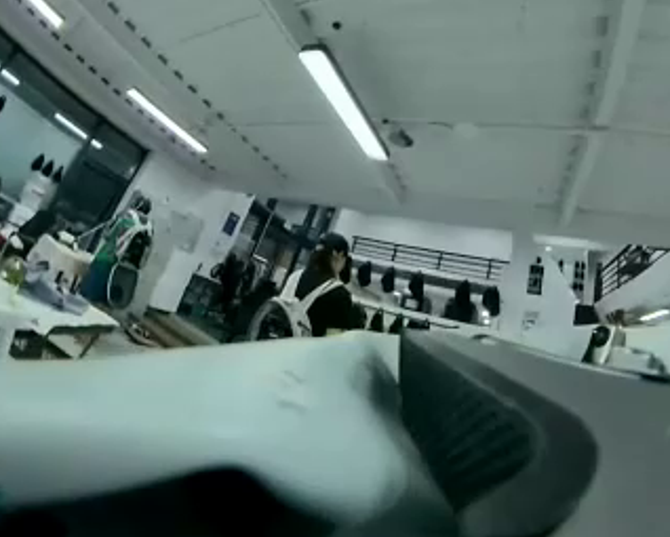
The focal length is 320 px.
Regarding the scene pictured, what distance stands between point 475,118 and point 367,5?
1.230 m

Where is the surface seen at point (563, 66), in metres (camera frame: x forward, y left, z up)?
(1.359, -1.397, 1.172)

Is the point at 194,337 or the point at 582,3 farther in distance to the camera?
the point at 194,337

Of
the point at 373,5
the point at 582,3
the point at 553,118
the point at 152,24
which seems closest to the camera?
the point at 582,3

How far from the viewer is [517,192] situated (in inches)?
117.37

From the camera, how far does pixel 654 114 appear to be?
1335mm

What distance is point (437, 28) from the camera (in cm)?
146.9

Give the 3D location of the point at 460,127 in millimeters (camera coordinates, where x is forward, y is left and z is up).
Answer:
(1906, -858, 946)

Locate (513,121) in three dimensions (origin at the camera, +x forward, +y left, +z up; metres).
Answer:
(2.003, -1.366, 1.083)

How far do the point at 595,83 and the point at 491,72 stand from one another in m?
0.699

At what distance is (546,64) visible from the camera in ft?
4.599

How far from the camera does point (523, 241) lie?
10.334ft

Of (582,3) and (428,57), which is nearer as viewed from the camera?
(582,3)

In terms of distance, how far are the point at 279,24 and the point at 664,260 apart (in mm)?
6330

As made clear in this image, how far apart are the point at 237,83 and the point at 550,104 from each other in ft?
9.329

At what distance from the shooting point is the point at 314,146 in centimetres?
351.7

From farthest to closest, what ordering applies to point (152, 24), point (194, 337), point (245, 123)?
point (194, 337), point (245, 123), point (152, 24)

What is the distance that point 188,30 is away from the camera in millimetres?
2174

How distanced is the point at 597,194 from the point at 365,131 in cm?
243.6

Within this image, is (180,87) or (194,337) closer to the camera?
(180,87)

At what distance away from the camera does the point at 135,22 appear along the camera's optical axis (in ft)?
7.259

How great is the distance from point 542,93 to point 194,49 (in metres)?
3.019

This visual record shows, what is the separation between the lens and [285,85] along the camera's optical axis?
2.555m
